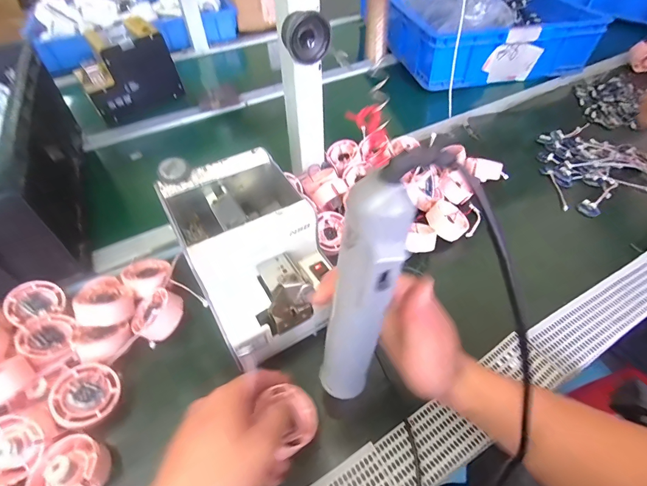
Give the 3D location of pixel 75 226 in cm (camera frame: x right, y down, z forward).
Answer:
(-35.2, -2.3, 50.7)

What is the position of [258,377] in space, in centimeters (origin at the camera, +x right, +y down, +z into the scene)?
(-5.4, 11.3, 29.7)

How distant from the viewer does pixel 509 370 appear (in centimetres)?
35.8

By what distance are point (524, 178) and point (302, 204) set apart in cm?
43.4

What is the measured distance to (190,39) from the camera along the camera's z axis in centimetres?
99.1

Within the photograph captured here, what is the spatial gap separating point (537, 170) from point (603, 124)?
0.253 meters

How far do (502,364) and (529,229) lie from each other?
0.924 ft

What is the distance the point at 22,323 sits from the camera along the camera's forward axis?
39.9cm

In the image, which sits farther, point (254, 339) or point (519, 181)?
point (519, 181)

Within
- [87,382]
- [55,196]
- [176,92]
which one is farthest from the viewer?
[176,92]

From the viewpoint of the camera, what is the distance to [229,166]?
0.378 m

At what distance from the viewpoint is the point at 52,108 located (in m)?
0.621

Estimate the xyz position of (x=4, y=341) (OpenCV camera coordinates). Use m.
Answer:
(-0.334, 0.103, 0.378)

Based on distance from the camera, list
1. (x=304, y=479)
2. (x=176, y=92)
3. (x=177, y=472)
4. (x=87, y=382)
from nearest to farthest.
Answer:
(x=177, y=472)
(x=304, y=479)
(x=87, y=382)
(x=176, y=92)

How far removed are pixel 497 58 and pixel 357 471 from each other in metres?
0.844

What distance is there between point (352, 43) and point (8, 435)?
124.5 centimetres

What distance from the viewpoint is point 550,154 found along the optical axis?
2.003ft

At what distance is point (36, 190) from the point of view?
404 millimetres

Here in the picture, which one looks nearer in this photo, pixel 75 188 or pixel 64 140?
pixel 75 188

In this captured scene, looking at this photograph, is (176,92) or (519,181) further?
(176,92)

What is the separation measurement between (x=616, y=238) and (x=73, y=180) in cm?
87.1

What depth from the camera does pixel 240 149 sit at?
1194mm

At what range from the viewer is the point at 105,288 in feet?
1.343
